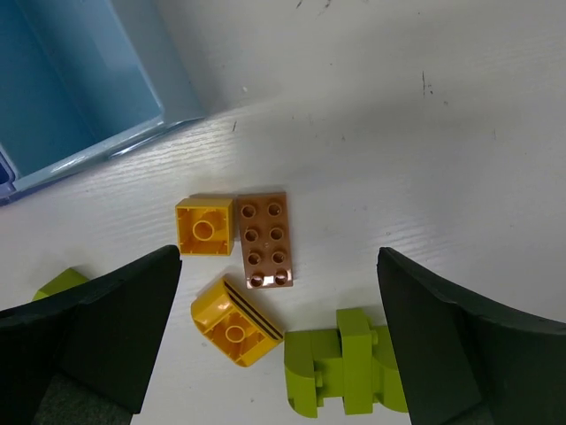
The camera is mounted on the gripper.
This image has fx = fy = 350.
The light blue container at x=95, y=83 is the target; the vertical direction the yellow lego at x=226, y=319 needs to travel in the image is up.
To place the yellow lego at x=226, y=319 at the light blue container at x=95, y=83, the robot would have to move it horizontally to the left in the image.
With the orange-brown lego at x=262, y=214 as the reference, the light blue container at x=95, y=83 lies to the left in the picture.
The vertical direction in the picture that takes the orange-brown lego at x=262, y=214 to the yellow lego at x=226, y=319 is down.
